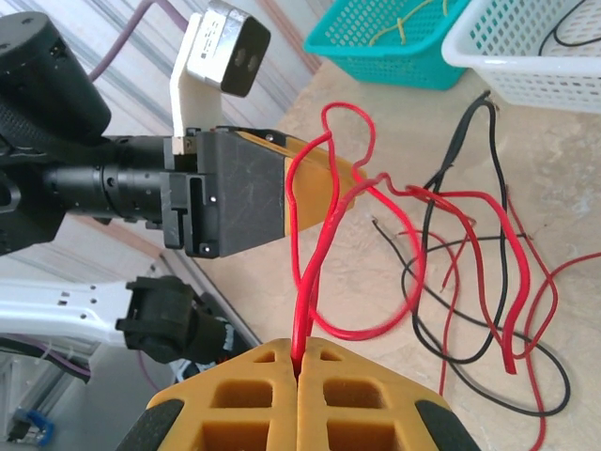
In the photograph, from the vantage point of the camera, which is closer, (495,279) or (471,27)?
(495,279)

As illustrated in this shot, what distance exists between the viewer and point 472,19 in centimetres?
38.2

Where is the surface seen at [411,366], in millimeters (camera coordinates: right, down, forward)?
(107, 136, 348)

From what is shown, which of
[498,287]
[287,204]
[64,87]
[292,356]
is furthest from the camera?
[498,287]

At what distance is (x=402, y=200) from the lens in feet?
1.486

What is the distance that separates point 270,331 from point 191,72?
35.8 cm

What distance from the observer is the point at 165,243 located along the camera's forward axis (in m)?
0.195

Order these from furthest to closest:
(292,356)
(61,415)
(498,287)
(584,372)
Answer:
(61,415) → (498,287) → (584,372) → (292,356)

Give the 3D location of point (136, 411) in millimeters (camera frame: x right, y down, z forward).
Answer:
(-248, 288, 562)

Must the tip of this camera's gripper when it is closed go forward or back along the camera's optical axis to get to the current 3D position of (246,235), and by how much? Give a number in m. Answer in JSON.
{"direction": "forward", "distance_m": 0.080}

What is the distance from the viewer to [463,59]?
354mm

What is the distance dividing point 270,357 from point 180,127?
0.159m

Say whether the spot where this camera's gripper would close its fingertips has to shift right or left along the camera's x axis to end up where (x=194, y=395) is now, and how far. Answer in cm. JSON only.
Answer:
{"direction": "left", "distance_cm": 1.9}

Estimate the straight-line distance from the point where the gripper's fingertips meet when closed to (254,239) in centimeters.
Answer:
8.7

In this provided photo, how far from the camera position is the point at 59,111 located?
7.45 inches

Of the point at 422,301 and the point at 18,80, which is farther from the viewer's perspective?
the point at 422,301

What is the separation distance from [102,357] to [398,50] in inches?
28.36

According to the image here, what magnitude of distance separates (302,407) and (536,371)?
306mm

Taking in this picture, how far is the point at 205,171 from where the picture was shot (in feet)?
0.572

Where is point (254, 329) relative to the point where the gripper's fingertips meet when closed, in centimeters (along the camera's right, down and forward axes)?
(-6.0, 10.9, 40.5)

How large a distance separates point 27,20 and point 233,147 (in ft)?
0.429

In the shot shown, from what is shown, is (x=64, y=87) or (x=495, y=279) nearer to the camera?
(x=64, y=87)

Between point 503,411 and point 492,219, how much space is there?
0.176 meters

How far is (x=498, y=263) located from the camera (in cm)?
34.7

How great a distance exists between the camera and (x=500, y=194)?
37.8 cm

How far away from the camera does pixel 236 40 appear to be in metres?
0.189

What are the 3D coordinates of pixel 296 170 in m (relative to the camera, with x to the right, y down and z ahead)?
(-0.001, -0.023, 0.162)
